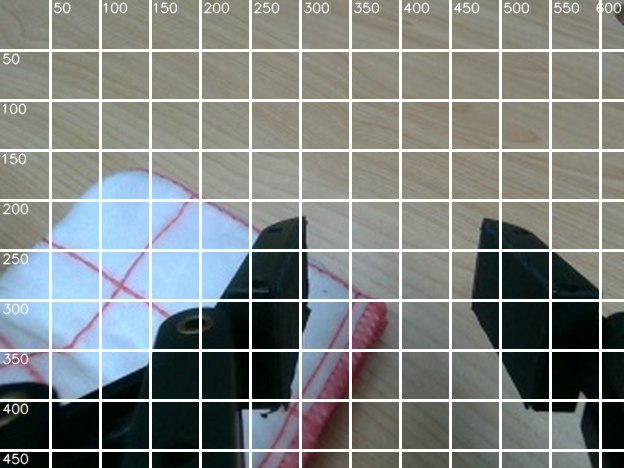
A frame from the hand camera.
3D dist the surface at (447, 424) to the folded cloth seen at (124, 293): 0.13 m.
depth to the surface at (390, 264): 0.19 m.
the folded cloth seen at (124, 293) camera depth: 0.17 m.
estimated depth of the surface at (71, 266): 0.17 m.
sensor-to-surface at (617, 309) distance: 0.17 m.
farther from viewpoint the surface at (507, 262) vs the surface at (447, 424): The surface at (447, 424).
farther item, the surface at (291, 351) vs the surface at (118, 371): The surface at (118, 371).
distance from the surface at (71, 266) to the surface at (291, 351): 0.12 m.
